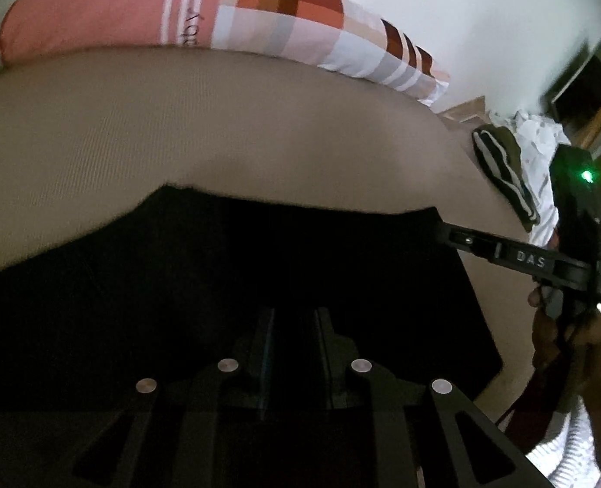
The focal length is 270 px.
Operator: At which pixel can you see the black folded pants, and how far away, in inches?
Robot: (247, 280), 7 inches
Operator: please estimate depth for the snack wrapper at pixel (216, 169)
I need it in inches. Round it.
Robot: I can't see the snack wrapper here.
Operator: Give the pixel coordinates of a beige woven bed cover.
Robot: (213, 133)
